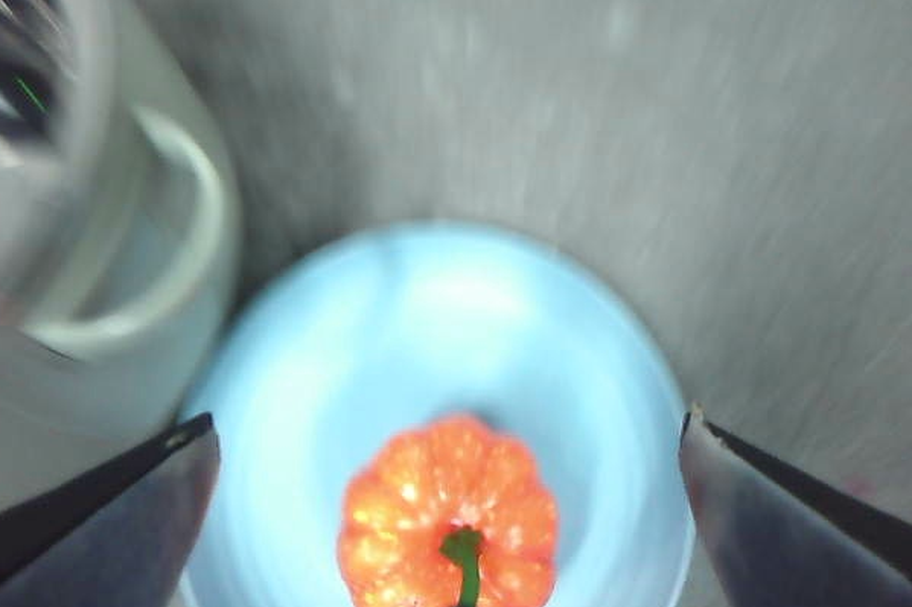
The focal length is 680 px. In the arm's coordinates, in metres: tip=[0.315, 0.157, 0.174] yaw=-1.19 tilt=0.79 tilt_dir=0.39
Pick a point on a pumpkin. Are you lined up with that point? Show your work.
Pumpkin: at (449, 513)
Spot straight below the gripper: (451, 504)
Error right in the image ≈ 0.000 m
Error up in the image ≈ -0.003 m
Image right, in the arm's axes = (cos(yaw), sin(yaw)) = (cos(-1.19), sin(-1.19)) = (0.372, -0.928)
Image up, in the arm's axes = (-sin(yaw), cos(yaw)) = (0.928, 0.372)
Move = error right × image right + error up × image up = 0.000 × (0.372, -0.928) + (-0.003) × (0.928, 0.372) = (-0.003, -0.001) m
Goal = tip + move = (0.315, 0.157) + (-0.003, -0.001) = (0.312, 0.156) m
Distance to move = √((-0.003)² + (-0.001)²) = 0.003 m
Lined up (within 0.02 m)? 0.003 < 0.02, so yes
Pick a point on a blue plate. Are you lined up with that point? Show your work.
Blue plate: at (405, 324)
Spot straight below the gripper: (451, 504)
Error right in the image ≈ -0.021 m
Error up in the image ≈ 0.084 m
Image right, in the arm's axes = (cos(yaw), sin(yaw)) = (cos(-1.19), sin(-1.19)) = (0.372, -0.928)
Image up, in the arm's axes = (-sin(yaw), cos(yaw)) = (0.928, 0.372)
Move = error right × image right + error up × image up = -0.021 × (0.372, -0.928) + 0.084 × (0.928, 0.372) = (0.070, 0.051) m
Goal = tip + move = (0.315, 0.157) + (0.070, 0.051) = (0.385, 0.208) m
Distance to move = √(0.070² + 0.051²) = 0.087 m
Lined up (within 0.02 m)? 0.087 ≥ 0.02, so no
